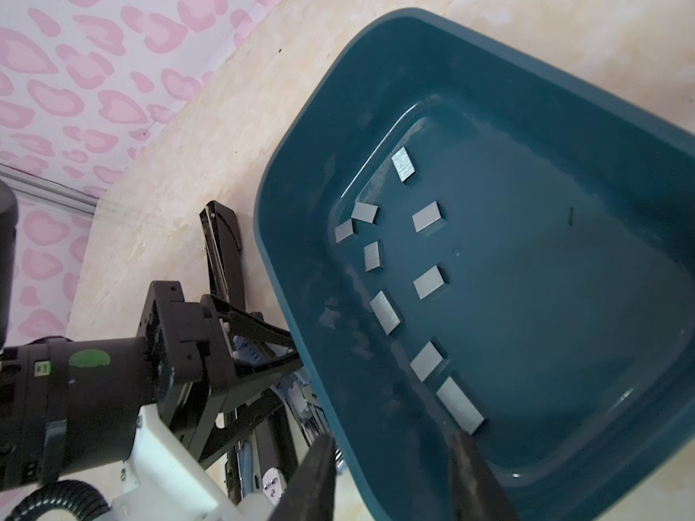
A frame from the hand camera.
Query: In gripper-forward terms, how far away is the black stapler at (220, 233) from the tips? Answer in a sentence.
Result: Only counting the approach direction, the black stapler at (220, 233) is forward of the fingertip plane by 26.7 centimeters.
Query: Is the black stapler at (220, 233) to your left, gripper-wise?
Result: yes
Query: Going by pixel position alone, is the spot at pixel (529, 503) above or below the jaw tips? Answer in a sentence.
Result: The spot at pixel (529, 503) appears below the jaw tips in the image.
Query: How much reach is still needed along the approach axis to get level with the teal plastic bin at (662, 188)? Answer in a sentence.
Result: The forward distance from the fingertips along the gripper's axis to the teal plastic bin at (662, 188) is 6.5 centimeters.
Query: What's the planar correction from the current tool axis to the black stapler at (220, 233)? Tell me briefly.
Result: It's 16.3 centimeters to the left and 6.6 centimeters down.
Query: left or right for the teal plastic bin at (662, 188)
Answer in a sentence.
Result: To line up with the teal plastic bin at (662, 188), the gripper must shift right.
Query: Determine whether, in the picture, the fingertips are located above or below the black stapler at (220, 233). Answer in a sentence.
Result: The fingertips appear below the black stapler at (220, 233) in the picture.
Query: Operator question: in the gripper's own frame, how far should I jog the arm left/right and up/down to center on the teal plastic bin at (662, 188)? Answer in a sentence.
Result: Move the gripper 10.2 centimeters to the right and 4.4 centimeters up.
